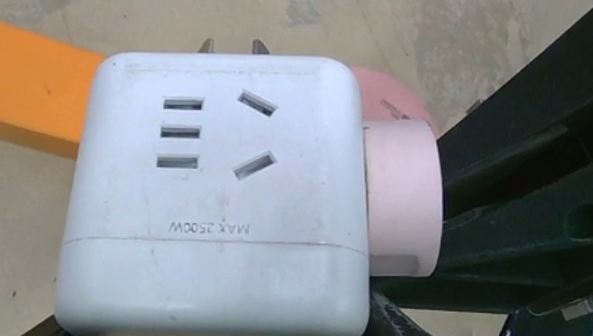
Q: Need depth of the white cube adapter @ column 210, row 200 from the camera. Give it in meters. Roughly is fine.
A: 0.10 meters
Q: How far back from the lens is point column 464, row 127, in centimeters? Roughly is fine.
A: 16 centimeters
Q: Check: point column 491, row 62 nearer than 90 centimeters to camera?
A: yes
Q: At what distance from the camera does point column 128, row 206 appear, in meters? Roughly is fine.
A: 0.10 meters
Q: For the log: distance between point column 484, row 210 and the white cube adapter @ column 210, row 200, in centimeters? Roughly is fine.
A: 8 centimeters
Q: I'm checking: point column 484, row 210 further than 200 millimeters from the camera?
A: no
